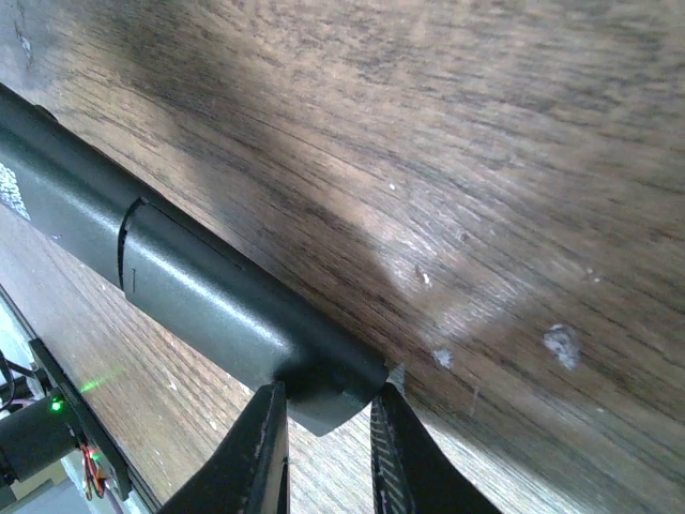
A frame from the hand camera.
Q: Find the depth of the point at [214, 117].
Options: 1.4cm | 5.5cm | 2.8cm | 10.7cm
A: 10.7cm
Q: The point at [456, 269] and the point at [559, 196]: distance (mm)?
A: 22mm
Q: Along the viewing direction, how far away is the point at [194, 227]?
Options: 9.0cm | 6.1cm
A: 9.0cm
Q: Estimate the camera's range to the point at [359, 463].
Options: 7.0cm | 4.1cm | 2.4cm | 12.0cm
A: 12.0cm
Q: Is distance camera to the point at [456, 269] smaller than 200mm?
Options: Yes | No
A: Yes
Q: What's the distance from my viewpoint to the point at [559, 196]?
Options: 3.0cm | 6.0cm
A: 6.0cm
